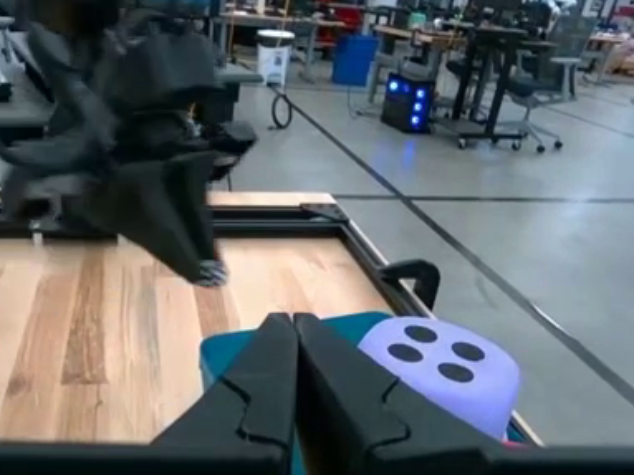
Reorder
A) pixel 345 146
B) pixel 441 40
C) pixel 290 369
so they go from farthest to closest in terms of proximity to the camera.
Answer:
1. pixel 441 40
2. pixel 345 146
3. pixel 290 369

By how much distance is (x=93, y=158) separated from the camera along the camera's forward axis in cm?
29.7

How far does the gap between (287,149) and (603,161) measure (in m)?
2.809

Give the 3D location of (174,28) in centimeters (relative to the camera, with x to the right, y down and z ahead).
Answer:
(-8.4, -12.3, 30.7)

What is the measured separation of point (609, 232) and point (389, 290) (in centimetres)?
321.9

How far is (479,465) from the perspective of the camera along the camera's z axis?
0.127 feet

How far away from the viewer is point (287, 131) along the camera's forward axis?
4.571 meters

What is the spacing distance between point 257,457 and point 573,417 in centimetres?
207.9

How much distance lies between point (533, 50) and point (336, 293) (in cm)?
456.7

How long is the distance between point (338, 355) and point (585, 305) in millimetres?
2765

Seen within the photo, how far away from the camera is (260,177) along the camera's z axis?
3.467m

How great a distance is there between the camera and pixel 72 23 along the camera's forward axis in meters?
0.297

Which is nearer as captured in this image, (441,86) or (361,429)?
(361,429)

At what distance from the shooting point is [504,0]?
14.382 feet

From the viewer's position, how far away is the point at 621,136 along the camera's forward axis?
5.695m

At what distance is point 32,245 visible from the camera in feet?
2.095

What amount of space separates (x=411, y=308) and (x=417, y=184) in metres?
3.203

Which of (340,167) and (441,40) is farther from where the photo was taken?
(441,40)

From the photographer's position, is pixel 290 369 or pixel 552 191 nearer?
pixel 290 369

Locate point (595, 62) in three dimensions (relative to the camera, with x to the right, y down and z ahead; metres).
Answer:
(2.868, -1.836, 6.067)

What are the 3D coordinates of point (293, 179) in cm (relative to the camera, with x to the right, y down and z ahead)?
(-16.5, -37.7, 352.9)

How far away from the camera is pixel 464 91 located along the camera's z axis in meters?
4.849

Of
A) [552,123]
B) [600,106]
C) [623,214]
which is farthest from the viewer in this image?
[600,106]
